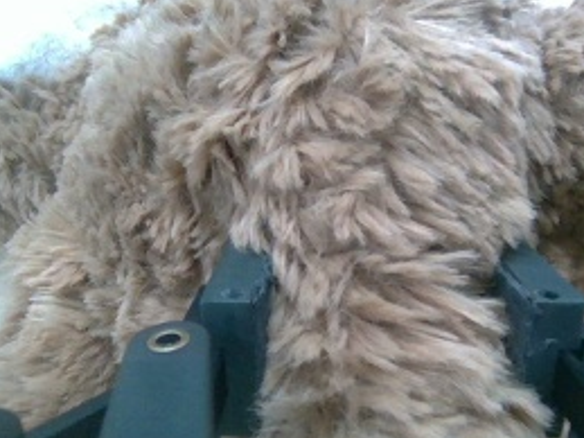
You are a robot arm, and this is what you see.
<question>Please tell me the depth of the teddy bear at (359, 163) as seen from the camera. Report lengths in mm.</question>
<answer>82 millimetres.</answer>
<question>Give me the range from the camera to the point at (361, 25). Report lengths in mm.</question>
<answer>86 millimetres.</answer>
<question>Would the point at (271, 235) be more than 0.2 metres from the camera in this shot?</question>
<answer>No.</answer>
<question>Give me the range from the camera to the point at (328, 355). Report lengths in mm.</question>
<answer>75 millimetres.</answer>
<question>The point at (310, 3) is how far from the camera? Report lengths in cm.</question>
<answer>8.9 centimetres.</answer>
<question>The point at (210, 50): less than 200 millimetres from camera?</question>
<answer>Yes.</answer>
